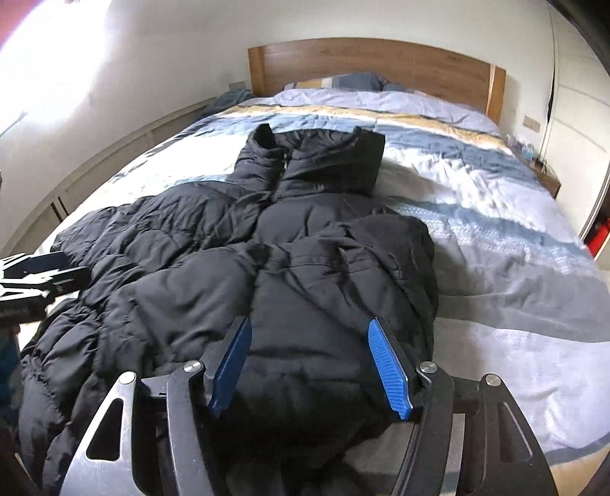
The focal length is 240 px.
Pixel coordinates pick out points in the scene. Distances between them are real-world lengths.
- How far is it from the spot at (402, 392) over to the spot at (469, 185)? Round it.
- 22 in
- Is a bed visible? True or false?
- True
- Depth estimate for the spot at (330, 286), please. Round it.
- 7 in
